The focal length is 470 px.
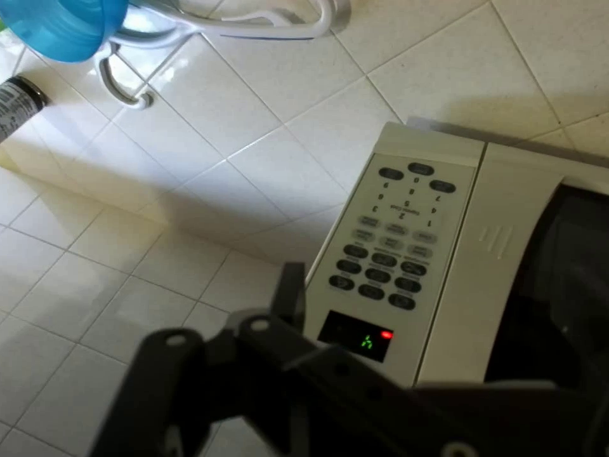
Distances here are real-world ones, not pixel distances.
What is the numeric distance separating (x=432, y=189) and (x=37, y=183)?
696 millimetres

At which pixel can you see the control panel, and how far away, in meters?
[406, 219], 0.298 meters

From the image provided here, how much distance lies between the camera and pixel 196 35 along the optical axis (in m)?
0.41

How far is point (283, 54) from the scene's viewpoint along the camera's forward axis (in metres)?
0.38

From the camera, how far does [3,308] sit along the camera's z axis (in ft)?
2.15

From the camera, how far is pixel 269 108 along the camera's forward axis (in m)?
0.44

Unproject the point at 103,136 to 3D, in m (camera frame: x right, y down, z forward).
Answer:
(-0.248, -0.114, 0.599)

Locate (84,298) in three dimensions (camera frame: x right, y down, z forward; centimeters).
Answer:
(-29.8, 9.5, 65.9)

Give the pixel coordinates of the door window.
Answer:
(602, 273)

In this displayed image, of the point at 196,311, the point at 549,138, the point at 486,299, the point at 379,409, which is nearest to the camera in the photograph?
the point at 379,409

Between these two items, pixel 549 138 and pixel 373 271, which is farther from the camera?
pixel 549 138

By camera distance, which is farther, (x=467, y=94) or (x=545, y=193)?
(x=467, y=94)

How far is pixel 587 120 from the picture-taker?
31.3cm

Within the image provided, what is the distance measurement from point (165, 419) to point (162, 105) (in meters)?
0.46

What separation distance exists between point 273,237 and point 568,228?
39.2 cm

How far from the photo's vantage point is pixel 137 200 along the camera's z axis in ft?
2.28

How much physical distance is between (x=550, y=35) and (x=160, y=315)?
21.64 inches

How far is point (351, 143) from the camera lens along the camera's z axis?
42.7 centimetres

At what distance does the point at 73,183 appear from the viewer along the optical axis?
0.74 m
